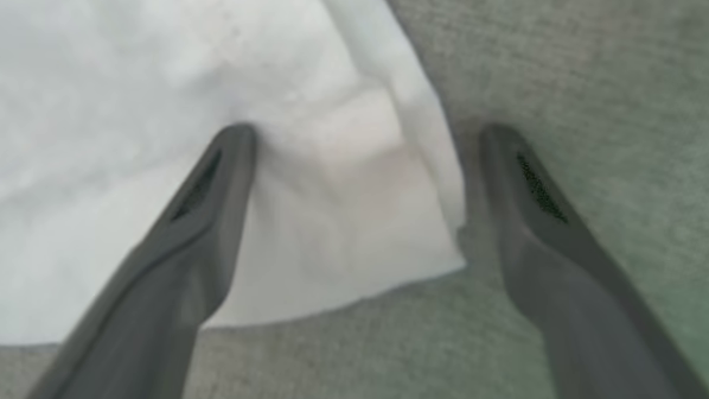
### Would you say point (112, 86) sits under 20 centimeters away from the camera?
yes

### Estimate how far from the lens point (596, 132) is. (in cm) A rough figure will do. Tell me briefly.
The camera is separated from point (596, 132) by 8 centimeters.

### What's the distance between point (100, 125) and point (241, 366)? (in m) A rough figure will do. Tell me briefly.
The actual distance between point (100, 125) and point (241, 366) is close to 0.05 meters.

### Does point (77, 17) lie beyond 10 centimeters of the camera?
no

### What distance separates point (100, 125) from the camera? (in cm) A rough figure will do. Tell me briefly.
The estimated depth of point (100, 125) from the camera is 9 centimeters.

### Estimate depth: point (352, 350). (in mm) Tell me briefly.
From the lens, point (352, 350) is about 104 millimeters away.

